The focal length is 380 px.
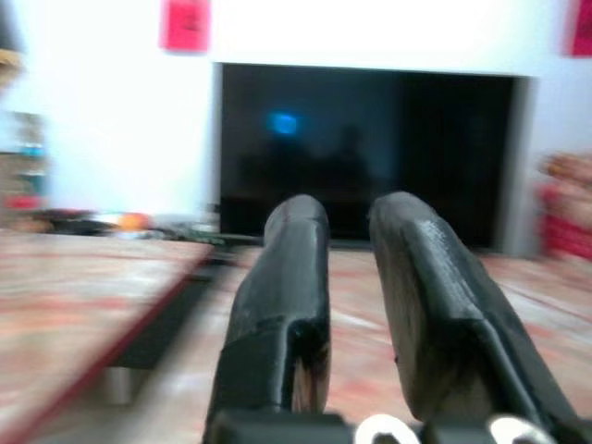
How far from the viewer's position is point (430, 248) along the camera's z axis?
0.068 metres

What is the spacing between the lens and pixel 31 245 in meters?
0.864

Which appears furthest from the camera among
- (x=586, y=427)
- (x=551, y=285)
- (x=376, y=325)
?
(x=551, y=285)

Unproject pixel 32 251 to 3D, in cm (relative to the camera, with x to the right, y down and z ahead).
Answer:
(-59.3, 6.5, 83.6)

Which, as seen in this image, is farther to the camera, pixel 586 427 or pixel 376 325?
pixel 376 325

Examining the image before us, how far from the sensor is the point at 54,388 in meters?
0.362

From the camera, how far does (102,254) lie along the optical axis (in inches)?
32.77

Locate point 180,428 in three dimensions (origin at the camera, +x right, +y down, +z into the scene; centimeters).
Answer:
(-9.6, 17.4, 31.2)

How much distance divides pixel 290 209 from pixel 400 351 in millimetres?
39

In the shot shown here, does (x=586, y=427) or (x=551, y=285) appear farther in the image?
(x=551, y=285)

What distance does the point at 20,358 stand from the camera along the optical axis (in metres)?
0.408

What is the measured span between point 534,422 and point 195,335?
466mm

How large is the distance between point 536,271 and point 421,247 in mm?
949

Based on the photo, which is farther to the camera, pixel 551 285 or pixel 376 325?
pixel 551 285

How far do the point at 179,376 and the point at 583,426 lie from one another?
395 mm

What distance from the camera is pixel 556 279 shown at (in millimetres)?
808

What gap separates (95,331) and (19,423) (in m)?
0.163

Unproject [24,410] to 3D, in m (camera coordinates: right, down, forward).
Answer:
(-0.240, 0.167, 0.330)

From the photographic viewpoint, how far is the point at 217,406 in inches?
2.39

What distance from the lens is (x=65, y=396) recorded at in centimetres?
35.3

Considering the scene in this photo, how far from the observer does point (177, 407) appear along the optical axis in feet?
1.114

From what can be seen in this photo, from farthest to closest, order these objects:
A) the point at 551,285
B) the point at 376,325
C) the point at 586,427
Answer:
1. the point at 551,285
2. the point at 376,325
3. the point at 586,427
